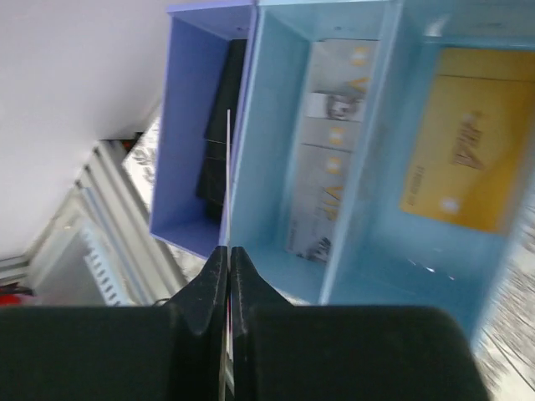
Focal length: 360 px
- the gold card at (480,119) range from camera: 207 millimeters
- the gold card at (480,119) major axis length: 85 millimeters
